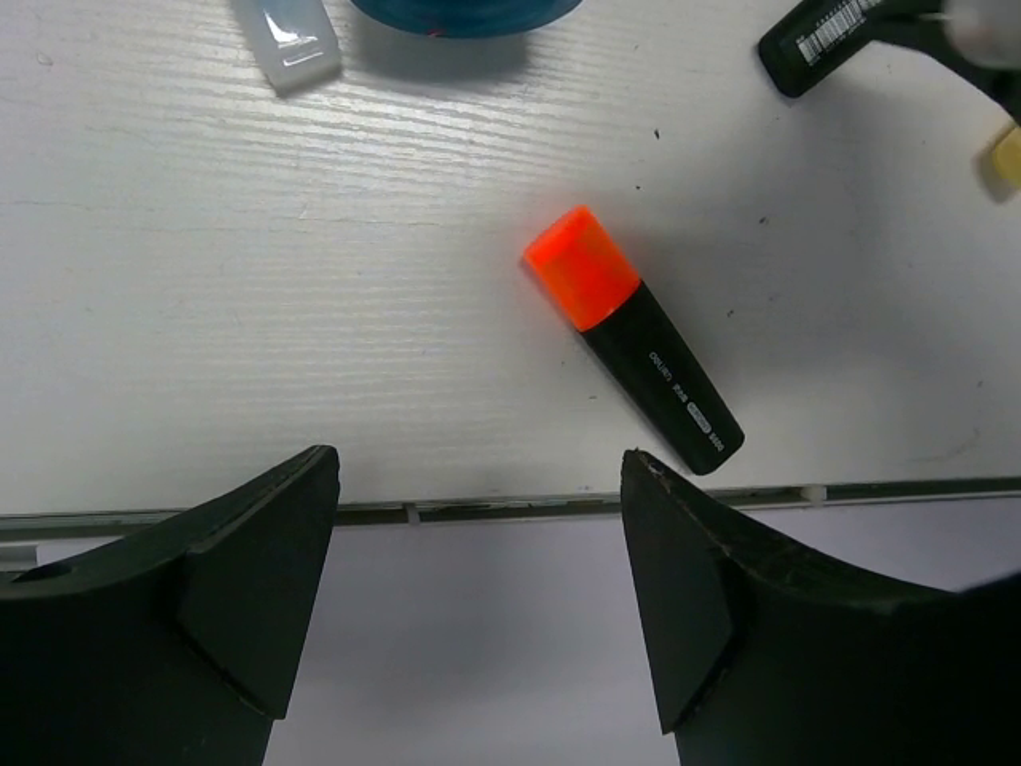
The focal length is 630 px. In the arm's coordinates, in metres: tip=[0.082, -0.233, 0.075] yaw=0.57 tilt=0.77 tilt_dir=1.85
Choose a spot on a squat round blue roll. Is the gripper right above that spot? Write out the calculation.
Squat round blue roll: at (487, 24)
Going straight down, the gripper lands at: (431, 408)
Error right in the image ≈ 0.015 m
Error up in the image ≈ 0.116 m
Image right, in the arm's axes = (cos(yaw), sin(yaw)) = (cos(0.57), sin(0.57)) = (0.842, 0.540)
Image up, in the arm's axes = (-sin(yaw), cos(yaw)) = (-0.540, 0.842)
Move = error right * image right + error up * image up = 0.015 * (0.842, 0.540) + 0.116 * (-0.540, 0.842) = (-0.050, 0.106) m
Target = tip + move = (0.082, -0.233) + (-0.050, 0.106) = (0.032, -0.127) m
Distance to move = sqrt((-0.050)^2 + 0.106^2) = 0.117 m
Lined up (within 0.02 m)? 0.117 >= 0.02, so no
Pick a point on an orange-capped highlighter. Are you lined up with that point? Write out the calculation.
Orange-capped highlighter: at (576, 259)
Going straight down, the gripper lands at: (431, 408)
Error right in the image ≈ 0.045 m
Error up in the image ≈ 0.050 m
Image right, in the arm's axes = (cos(yaw), sin(yaw)) = (cos(0.57), sin(0.57)) = (0.842, 0.540)
Image up, in the arm's axes = (-sin(yaw), cos(yaw)) = (-0.540, 0.842)
Move = error right * image right + error up * image up = 0.045 * (0.842, 0.540) + 0.050 * (-0.540, 0.842) = (0.011, 0.066) m
Target = tip + move = (0.082, -0.233) + (0.011, 0.066) = (0.093, -0.167) m
Distance to move = sqrt(0.011^2 + 0.066^2) = 0.067 m
Lined up (within 0.02 m)? 0.067 >= 0.02, so no
